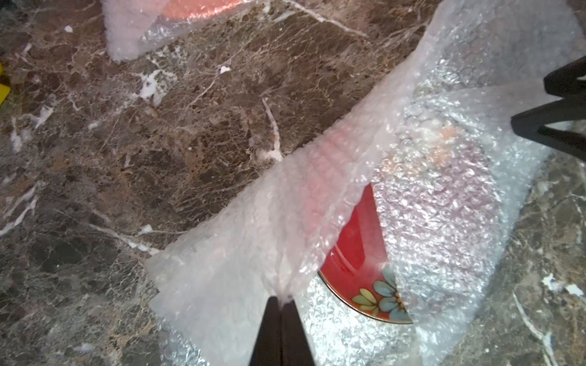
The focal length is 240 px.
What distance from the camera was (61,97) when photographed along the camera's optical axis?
0.626ft

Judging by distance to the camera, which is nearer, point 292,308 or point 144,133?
point 292,308

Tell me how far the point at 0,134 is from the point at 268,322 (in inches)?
10.75

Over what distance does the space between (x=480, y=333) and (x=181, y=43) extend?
35.0 cm

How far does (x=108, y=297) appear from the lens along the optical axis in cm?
19.1

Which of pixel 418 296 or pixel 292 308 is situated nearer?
pixel 292 308

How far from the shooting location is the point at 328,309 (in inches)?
8.13

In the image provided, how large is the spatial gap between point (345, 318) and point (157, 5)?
27.7cm

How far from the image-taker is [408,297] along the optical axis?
18.7 centimetres

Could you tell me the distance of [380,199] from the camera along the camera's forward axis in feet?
0.62

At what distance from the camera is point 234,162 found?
20.2 cm

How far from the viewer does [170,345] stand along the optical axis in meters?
0.19

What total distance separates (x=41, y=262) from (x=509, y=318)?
396 millimetres

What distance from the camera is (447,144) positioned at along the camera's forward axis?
201 mm

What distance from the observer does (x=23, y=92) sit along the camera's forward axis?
188 millimetres

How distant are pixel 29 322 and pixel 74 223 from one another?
3.19 inches

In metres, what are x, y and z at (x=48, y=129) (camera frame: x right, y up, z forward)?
(-0.207, 0.043, 0.189)

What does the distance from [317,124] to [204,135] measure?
0.321 ft

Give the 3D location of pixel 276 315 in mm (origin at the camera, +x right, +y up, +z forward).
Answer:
(-6, -42, 83)

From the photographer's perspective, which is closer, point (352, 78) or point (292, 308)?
point (292, 308)

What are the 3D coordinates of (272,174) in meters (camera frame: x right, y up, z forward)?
(-0.018, 0.007, 0.201)
